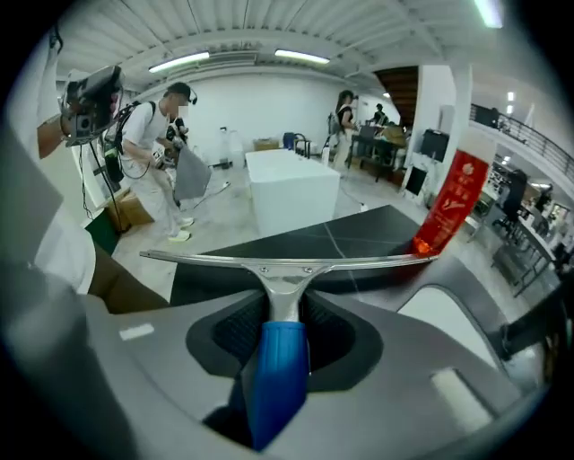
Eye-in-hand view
Question: I need to know which is nearer the camera, pixel (316, 155) or pixel (220, 212). Return JSON.
Answer: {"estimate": "pixel (220, 212)"}

Question: What's the distance from my viewpoint to pixel (221, 233)? In meters, please. Return JSON.
Answer: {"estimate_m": 1.45}

Question: Which is the more distant of pixel (240, 111) and pixel (261, 183)? Return JSON.
Answer: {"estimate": "pixel (240, 111)"}

Question: Let me know the depth of pixel (223, 128). In meters, please. Return JSON.
Answer: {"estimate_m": 3.19}

Question: So how far away from us is pixel (284, 208) in this picture? In meters, please. Return JSON.
Answer: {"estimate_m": 1.13}

Question: How far do you reckon pixel (221, 233) is from pixel (220, 212)? In meters, please. Return JSON.
Answer: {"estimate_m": 0.47}

Question: How far apart, point to point, are pixel (223, 128) and pixel (261, 183)? In meters, please. Return JSON.
Answer: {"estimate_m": 3.75}

